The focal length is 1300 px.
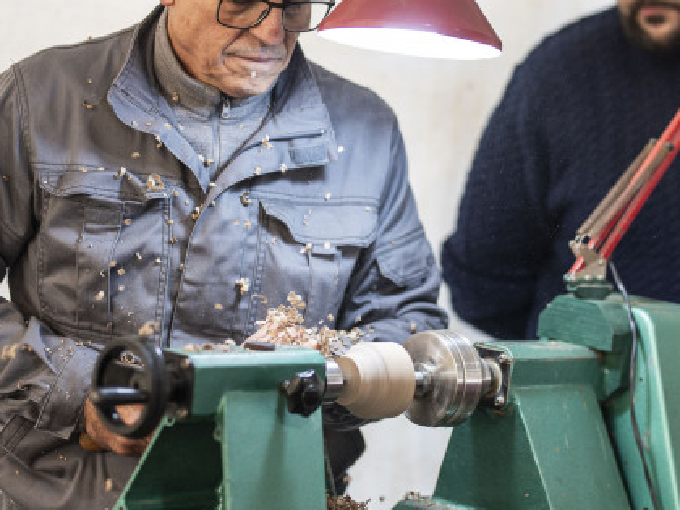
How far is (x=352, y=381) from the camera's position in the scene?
1.41 m

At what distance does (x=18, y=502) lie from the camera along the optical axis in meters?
1.71

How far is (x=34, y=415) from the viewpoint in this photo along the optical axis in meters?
1.61

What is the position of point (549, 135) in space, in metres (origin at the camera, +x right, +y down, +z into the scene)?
(0.36, -0.21, 2.25)

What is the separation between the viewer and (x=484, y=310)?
2.34 m

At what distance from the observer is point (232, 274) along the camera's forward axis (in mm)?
1723

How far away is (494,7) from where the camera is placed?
2369 millimetres

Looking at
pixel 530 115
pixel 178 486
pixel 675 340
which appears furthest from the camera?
pixel 530 115

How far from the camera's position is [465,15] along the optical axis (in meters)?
1.64

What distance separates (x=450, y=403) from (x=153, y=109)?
21.9 inches

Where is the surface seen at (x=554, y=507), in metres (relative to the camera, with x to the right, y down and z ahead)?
(0.25, 0.29, 1.51)

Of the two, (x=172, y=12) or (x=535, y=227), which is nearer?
(x=172, y=12)

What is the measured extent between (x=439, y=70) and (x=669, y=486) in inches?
37.1

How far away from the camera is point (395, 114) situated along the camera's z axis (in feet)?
6.80

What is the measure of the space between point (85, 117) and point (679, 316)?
806 mm

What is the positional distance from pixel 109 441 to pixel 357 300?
17.2 inches

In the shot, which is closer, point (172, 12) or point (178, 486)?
point (178, 486)

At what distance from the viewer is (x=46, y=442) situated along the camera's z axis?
5.45 feet

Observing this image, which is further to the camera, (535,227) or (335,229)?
(535,227)

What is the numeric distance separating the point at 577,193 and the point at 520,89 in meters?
0.22

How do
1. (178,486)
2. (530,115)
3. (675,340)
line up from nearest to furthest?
1. (178,486)
2. (675,340)
3. (530,115)

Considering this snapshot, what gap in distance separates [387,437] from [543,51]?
747mm

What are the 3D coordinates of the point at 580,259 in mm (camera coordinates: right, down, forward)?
(322, 7, 1729)
